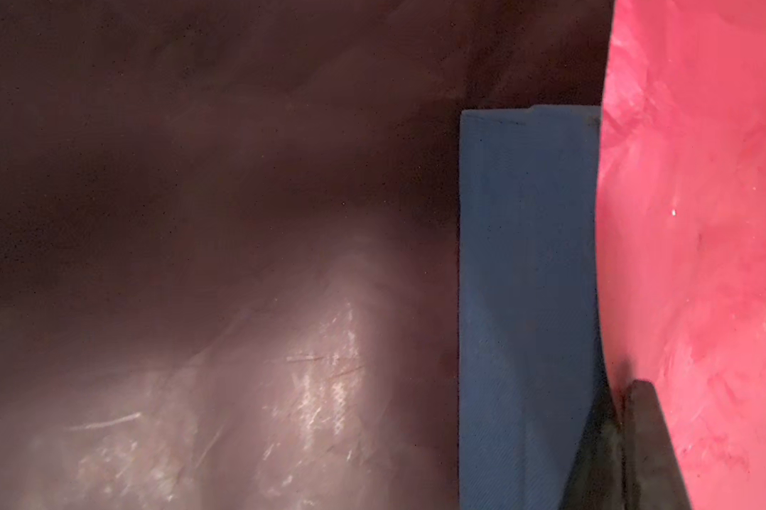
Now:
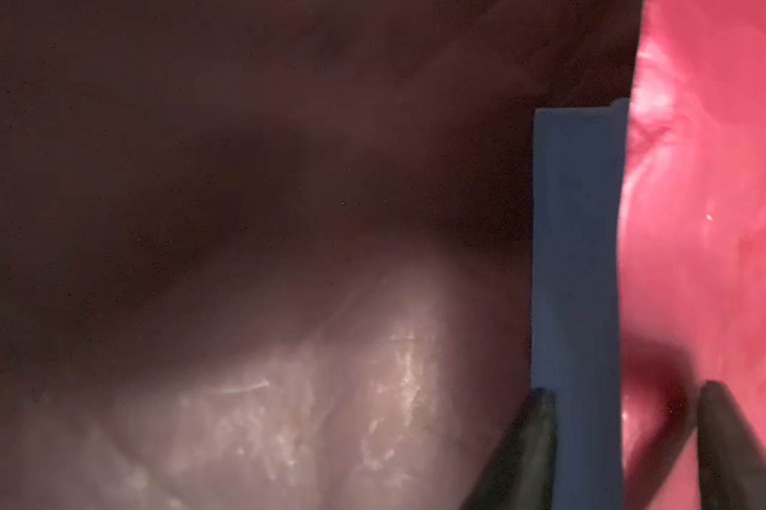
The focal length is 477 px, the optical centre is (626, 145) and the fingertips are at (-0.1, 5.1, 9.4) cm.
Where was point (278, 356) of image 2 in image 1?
[152, 386]
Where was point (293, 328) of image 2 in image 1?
[169, 355]
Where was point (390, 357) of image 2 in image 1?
[286, 379]
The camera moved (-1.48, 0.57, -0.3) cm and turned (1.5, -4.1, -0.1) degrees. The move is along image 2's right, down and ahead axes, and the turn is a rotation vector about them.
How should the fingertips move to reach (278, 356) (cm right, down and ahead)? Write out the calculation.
Same point in image 1: (152, 386)
Lens distortion: small
With the camera's turn undone = (152, 386) rotated by (-1.5, 4.1, 0.1) degrees = (210, 385)
Parallax in x = 210 - 278 = -68 px
Pixels from centre = 210 - 626 = -416 px
Depth = (focal length × move right - pixels from centre × move ahead) / parallax = (477 × (-1.48) - (-416) × (-0.3)) / (-68) = (-705.96 - 124.8) / (-68) = -830.76 / (-68) = 12.2 cm
Right of the camera ≈ -8.9 cm
Down from the camera ≈ 5.1 cm
From the fingertips = (right, down, depth) - fingertips = (-8.9, 5.1, 12.2) - (-0.1, 5.1, 9.4) = (-8.8, 0.0, 2.8) cm
Between the fingers? no
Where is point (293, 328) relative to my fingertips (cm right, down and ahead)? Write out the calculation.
Same point in image 1: (169, 355)
Lens distortion: small
With the camera's turn undone = (169, 355) rotated by (-1.5, 4.1, 0.1) degrees = (225, 356)
Parallax in x = 225 - 293 = -68 px
Pixels from centre = 225 - 626 = -401 px
Depth = (focal length × move right - pixels from centre × move ahead) / parallax = (477 × (-1.48) - (-401) × (-0.3)) / (-68) = (-705.96 - 120.3) / (-68) = -826.26 / (-68) = 12.2 cm
Right of the camera ≈ -8.6 cm
Down from the camera ≈ 4.4 cm
From the fingertips = (right, down, depth) - fingertips = (-8.6, 4.4, 12.2) - (-0.1, 5.1, 9.4) = (-8.5, -0.7, 2.8) cm
Between the fingers? no
